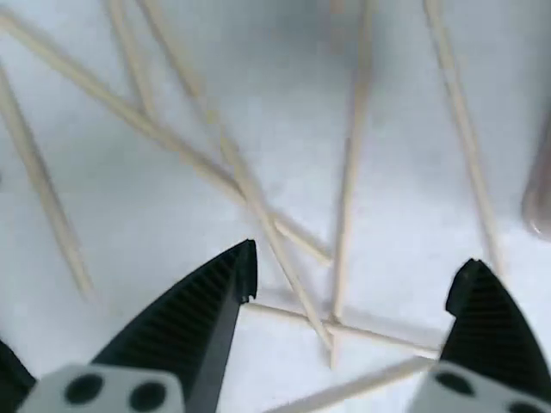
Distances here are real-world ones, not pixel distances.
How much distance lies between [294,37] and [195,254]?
0.383ft

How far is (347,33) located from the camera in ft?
0.607

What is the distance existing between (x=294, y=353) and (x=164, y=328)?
0.454 ft

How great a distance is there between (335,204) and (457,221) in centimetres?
6.6

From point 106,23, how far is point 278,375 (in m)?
0.196

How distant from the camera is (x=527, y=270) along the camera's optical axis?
216 millimetres

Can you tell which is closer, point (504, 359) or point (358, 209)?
point (504, 359)

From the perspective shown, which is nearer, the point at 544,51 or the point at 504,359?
the point at 504,359

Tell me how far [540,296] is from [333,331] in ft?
0.389

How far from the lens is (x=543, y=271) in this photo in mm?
217

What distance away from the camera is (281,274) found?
8.13 inches

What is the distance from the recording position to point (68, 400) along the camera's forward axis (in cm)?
7.0

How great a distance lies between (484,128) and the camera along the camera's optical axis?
0.645ft

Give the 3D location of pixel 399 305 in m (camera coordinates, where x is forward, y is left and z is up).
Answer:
(0.215, -0.071, -0.057)

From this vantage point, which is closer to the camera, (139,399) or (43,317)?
(139,399)

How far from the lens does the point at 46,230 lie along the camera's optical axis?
19.3 cm

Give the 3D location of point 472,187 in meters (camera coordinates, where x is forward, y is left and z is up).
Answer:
(0.203, -0.104, 0.007)

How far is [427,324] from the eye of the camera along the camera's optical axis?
0.218 m

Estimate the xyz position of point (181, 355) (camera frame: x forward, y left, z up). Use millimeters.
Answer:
(86, 20, -34)

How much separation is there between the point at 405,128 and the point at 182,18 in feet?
0.383

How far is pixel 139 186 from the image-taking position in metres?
0.191
